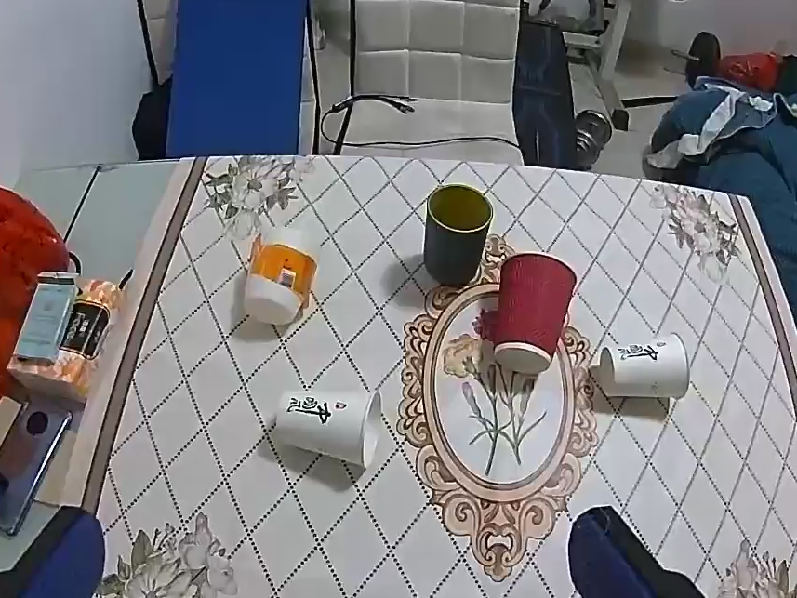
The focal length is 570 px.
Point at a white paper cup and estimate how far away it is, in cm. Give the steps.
Location: (326, 423)
Endpoints: (326, 454), (328, 391)
Size in pixels = √((328 - 326)² + (454 - 391)²) = 63 px
Actual size ≈ 5.8 cm
Distance from the camera = focal length × actual size / size in pixels = 570 × 5.8 / 63 = 52.5 cm
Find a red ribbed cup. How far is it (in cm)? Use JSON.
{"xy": [538, 285], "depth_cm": 56.6}
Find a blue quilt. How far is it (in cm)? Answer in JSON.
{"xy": [765, 150], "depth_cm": 130.3}
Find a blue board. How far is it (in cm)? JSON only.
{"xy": [238, 28], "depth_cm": 108.5}
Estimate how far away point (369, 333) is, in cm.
62.7
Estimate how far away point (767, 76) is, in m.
1.671
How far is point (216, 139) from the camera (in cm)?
114.2
